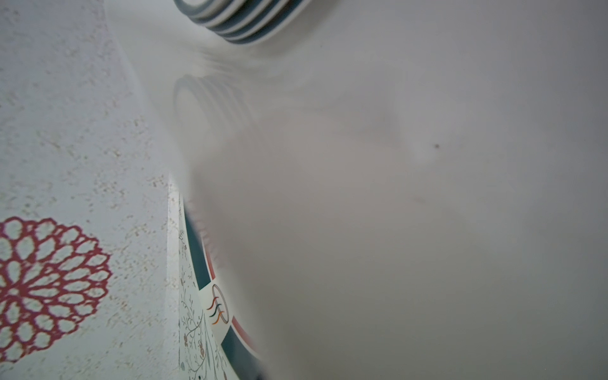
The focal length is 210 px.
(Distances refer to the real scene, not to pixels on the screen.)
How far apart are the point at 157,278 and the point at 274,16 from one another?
0.415 m

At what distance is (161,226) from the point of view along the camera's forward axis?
0.348m

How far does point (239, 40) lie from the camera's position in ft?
0.336

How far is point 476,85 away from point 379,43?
3.3 cm

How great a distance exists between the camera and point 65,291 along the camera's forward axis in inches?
11.17

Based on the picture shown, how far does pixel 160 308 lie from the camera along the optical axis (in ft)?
1.207

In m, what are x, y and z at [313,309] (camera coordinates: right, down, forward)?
(0.007, 0.058, 0.108)

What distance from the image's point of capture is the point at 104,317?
1.039 feet

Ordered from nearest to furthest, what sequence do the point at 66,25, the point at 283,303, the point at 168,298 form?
the point at 283,303 < the point at 66,25 < the point at 168,298

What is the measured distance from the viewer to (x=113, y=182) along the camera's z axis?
29.9cm

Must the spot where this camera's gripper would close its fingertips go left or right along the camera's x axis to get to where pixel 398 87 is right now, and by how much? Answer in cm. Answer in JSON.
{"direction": "right", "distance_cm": 3.1}

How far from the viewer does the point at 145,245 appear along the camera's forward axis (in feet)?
1.107

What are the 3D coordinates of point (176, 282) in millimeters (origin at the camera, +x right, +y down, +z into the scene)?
(-212, 153, 362)

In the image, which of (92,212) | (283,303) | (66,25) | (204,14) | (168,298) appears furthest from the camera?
(168,298)

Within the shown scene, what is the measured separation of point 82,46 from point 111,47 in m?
0.028

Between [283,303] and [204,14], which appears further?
[283,303]

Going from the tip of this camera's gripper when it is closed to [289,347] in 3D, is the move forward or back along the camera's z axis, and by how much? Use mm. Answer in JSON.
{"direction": "back", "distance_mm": 30}

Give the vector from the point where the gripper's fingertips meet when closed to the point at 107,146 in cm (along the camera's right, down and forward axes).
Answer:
(-26.4, -10.1, 19.3)

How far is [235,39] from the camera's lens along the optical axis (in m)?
0.103

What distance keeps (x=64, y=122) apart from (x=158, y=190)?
0.128m

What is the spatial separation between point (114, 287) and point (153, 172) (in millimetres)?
172

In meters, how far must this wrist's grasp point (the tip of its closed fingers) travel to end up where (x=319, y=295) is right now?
0.014

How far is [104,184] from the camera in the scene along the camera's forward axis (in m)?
0.292

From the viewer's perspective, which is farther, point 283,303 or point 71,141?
point 71,141

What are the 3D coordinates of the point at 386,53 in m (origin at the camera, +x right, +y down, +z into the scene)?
(0.029, -0.041, 0.071)

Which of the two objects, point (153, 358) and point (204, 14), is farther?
point (153, 358)

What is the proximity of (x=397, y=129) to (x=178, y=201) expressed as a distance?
361 millimetres
